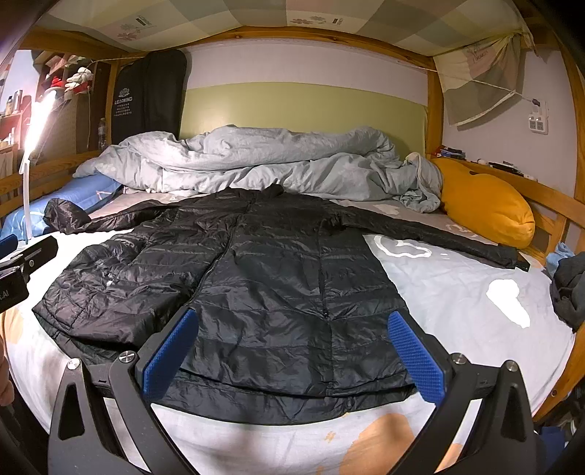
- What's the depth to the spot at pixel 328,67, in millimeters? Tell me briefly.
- Somewhere near 950 mm.
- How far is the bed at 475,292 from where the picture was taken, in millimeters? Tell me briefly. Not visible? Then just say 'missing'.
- It's 283 mm away.
